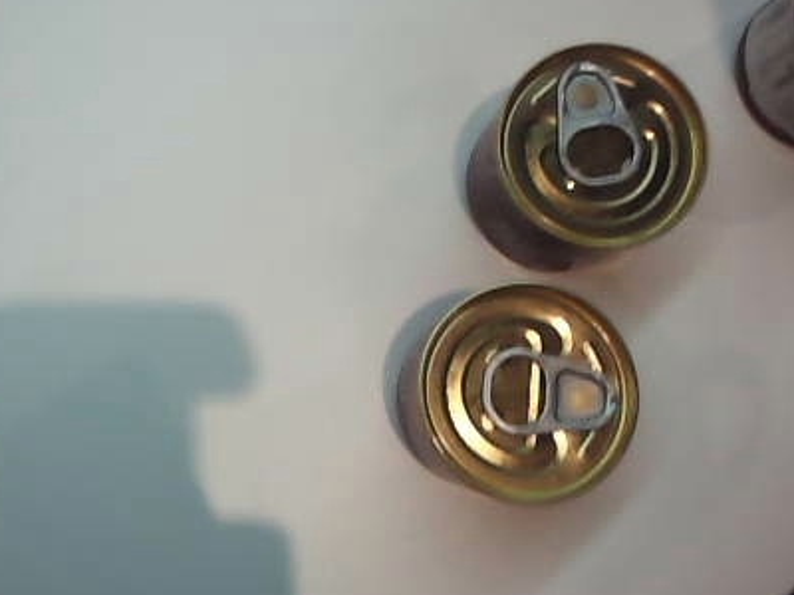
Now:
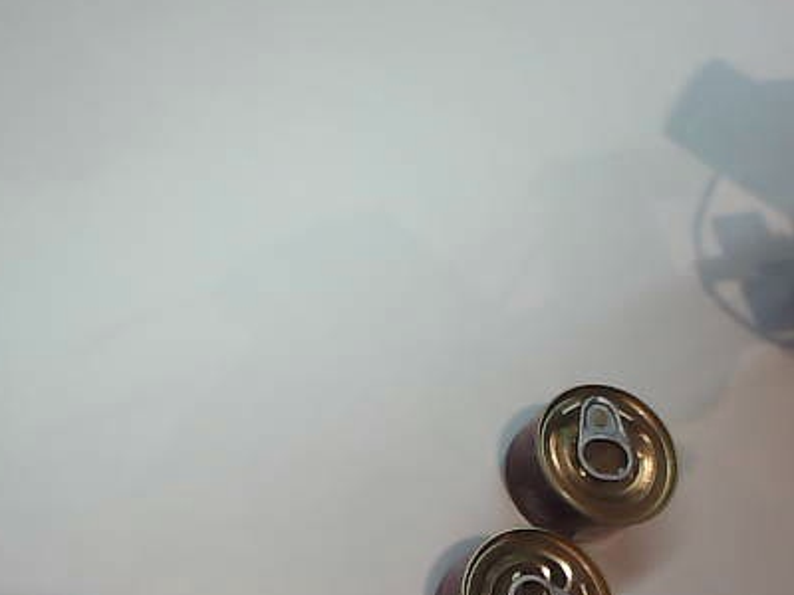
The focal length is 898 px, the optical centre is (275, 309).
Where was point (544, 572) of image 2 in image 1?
[531, 338]
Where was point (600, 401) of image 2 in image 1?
[584, 69]
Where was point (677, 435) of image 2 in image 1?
[705, 81]
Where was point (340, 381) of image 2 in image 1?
[219, 128]
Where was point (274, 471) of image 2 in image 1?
[154, 275]
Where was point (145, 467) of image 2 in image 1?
out of view
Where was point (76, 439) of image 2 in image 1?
out of view
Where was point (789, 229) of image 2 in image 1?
out of view
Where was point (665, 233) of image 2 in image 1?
out of view
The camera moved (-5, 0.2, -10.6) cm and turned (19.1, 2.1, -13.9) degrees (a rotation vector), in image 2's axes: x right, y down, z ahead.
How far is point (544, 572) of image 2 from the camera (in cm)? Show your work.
In image 1: (531, 338)
Lens distortion: small
Without the rotation = (531, 338) rotated by (-19.1, -2.1, 13.9) degrees = (462, 711)
Disparity in y = 711 - 572 = 139 px
Pixels from centre = 711 - 309 = 402 px
Depth = (focal length × move down - pixels from centre × move ahead) / disparity = (898 × 0.2 - 402 × (-10.6)) / 139 = (179.6 - (-4261.2)) / 139 = 4440.8 / 139 = 31.9 cm
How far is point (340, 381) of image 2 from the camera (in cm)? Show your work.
In image 1: (219, 128)
Lens distortion: small
Without the rotation = (219, 128) rotated by (-19.1, -2.1, 13.9) degrees = (195, 415)
Disparity in x = 195 - 340 = -145 px
Pixels from centre = 195 - 275 = -80 px
Depth = (focal length × move right - pixels from centre × move ahead) / disparity = (898 × (-5) - (-80) × (-10.6)) / (-145) = (-4490 - 848) / (-145) = -5338 / (-145) = 36.8 cm
